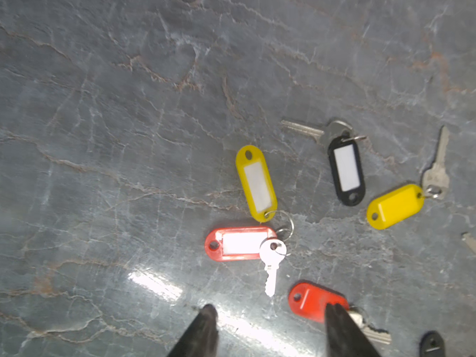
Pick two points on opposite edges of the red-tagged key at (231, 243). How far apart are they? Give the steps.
Actual size ≈ 3.9 cm
Edges: (204, 245), (262, 242)
Size in pixels = √((262 − 204)² + (245 − 242)²) = 58 px
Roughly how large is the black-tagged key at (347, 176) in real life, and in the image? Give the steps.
Actual size ≈ 4.9 cm
Edges: (340, 136), (353, 205)
Size in pixels = √((353 − 340)² + (205 − 136)²) = 70 px
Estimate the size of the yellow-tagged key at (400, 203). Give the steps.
Actual size ≈ 4.8 cm
Edges: (367, 220), (422, 193)
Size in pixels = √((422 − 367)² + (220 − 193)²) = 61 px
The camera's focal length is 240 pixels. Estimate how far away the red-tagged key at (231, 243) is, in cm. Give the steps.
Distance = focal length × actual size ÷ size in pixels = 240 × 3.9 ÷ 58 = 16.1 cm
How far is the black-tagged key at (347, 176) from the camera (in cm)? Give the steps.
Distance = focal length × actual size ÷ size in pixels = 240 × 4.9 ÷ 70 = 16.8 cm
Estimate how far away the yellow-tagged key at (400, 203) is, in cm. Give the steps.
Distance = focal length × actual size ÷ size in pixels = 240 × 4.8 ÷ 61 = 18.9 cm
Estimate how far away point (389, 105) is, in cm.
17.7
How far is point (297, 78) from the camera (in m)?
0.16
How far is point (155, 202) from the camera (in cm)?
15.3
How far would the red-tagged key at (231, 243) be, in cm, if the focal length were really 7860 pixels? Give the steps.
Distance = focal length × actual size ÷ size in pixels = 7860 × 3.9 ÷ 58 = 528.5 cm
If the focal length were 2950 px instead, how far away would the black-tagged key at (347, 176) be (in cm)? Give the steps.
Distance = focal length × actual size ÷ size in pixels = 2950 × 4.9 ÷ 70 = 206.5 cm
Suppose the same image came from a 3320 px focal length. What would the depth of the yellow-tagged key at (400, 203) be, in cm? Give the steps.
Distance = focal length × actual size ÷ size in pixels = 3320 × 4.8 ÷ 61 = 261.2 cm
